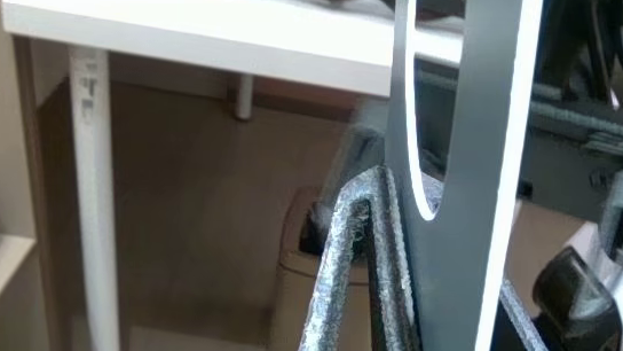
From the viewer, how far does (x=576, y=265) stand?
515mm

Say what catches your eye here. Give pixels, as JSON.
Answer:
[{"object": "sign", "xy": [474, 145]}]

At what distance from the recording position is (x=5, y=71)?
75.7cm

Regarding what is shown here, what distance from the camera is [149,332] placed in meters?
1.308

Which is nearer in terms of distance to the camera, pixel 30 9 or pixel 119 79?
pixel 30 9

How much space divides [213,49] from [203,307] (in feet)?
2.519

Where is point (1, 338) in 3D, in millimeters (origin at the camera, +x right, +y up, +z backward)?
(-403, -213, -967)

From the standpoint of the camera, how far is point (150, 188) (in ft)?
5.451

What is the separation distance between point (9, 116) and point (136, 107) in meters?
1.182

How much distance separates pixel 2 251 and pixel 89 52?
0.255m

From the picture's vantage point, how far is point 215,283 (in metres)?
1.429

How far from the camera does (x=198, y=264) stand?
146.8cm

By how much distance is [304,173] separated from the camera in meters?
1.772

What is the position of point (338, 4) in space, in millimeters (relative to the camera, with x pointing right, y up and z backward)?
(28, 176, -786)

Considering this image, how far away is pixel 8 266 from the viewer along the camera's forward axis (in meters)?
0.828

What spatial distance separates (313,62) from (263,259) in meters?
0.855
